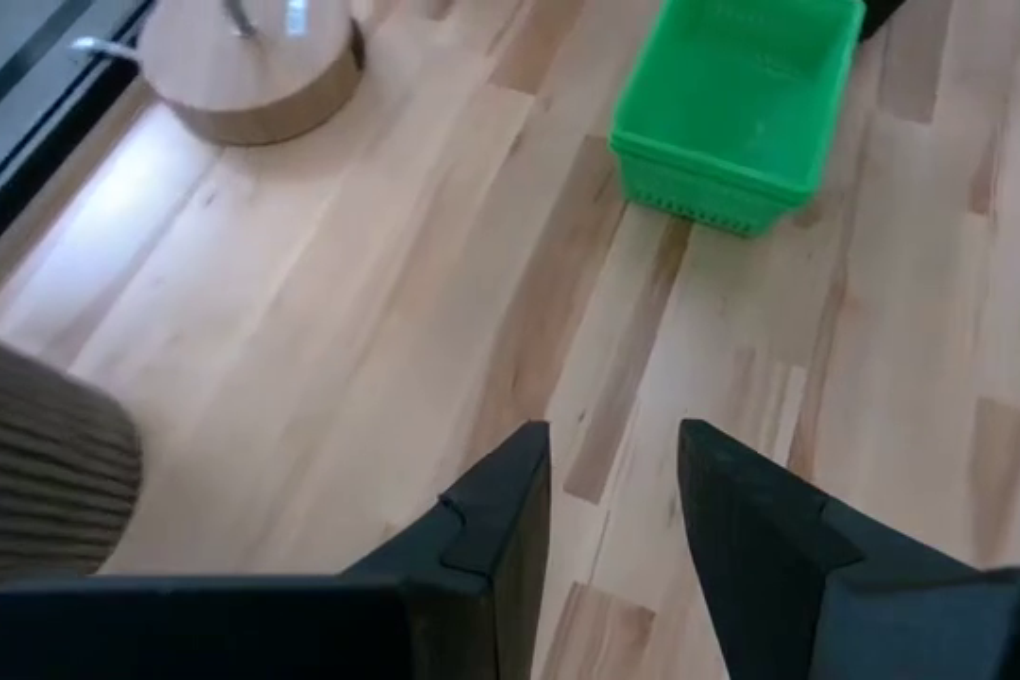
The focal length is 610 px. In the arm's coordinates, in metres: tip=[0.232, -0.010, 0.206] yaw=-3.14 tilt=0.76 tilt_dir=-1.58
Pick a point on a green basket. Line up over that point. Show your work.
Green basket: pixel (741, 95)
Going straight down, the gripper lands at: (582, 558)
Offset right in the image: about 0.113 m
Offset up in the image: about 0.305 m
Image right, in the arm's axes = (cos(yaw), sin(yaw)) = (cos(-3.14), sin(-3.14)) = (-1.000, -0.002)
Image up, in the arm's axes = (-sin(yaw), cos(yaw)) = (0.002, -1.000)
Move = offset right * image right + offset up * image up = 0.113 * (-1.000, -0.002) + 0.305 * (0.002, -1.000) = (-0.112, -0.305) m
Target = tip + move = (0.232, -0.010) + (-0.112, -0.305) = (0.120, -0.315) m
Length of the move = sqrt((-0.112)^2 + (-0.305)^2) = 0.325 m
Lined up already (within 0.02 m)? 0.325 >= 0.02, so no
